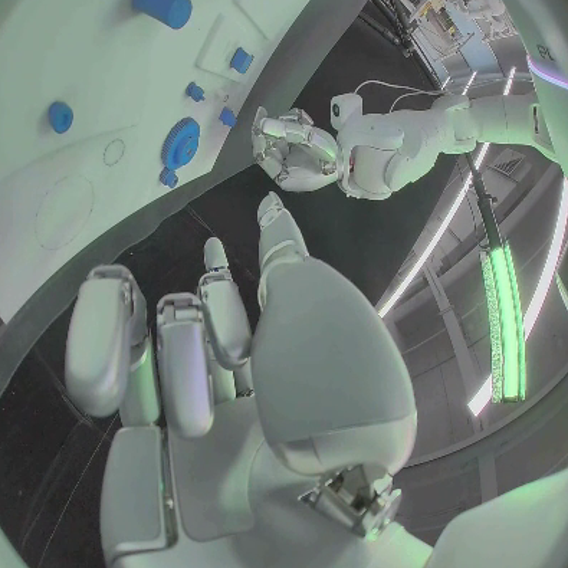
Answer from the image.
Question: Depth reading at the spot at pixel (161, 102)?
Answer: Approximately 13.3 centimetres.

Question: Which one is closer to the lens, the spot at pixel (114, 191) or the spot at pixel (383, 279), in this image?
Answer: The spot at pixel (114, 191).

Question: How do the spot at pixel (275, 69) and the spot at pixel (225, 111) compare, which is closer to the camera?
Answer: The spot at pixel (225, 111).

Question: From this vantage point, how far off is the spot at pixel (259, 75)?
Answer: Approximately 25.8 centimetres.

